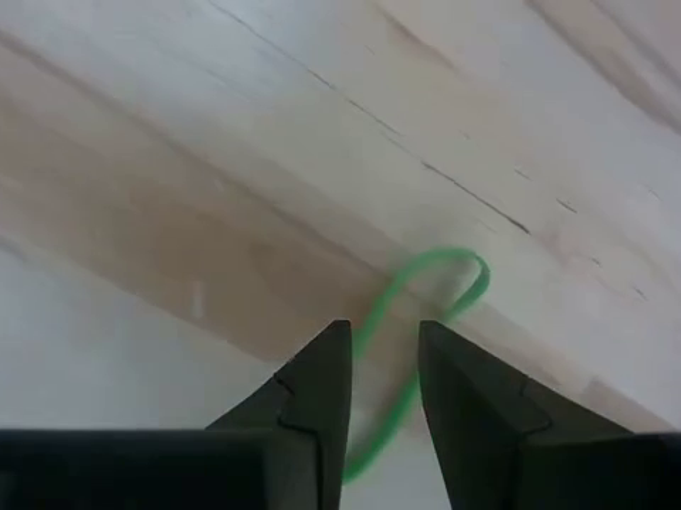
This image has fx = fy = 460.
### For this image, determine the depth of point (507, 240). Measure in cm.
12.6 cm

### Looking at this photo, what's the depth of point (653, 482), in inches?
1.5 in

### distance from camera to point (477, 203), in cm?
12.2 cm

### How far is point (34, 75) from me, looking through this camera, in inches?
3.8 in

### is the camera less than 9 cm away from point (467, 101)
nope

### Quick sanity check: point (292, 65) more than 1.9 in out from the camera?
yep

